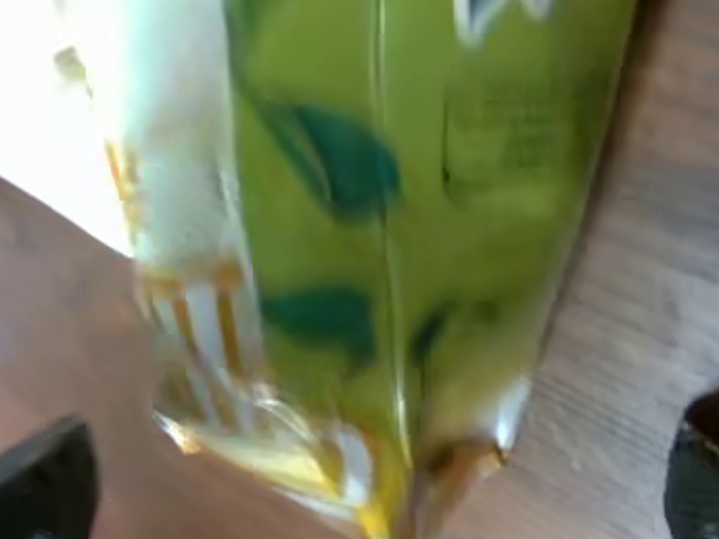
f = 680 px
Operator: In end-effector terms, how much left/right and up/down until the tool tip points at the packet @ (408, 191)?
Robot: 0.3 cm to the right, 4.5 cm up
Operator: I want to know how far the packet @ (408, 191) is from the camera.
Robot: 6.5 cm
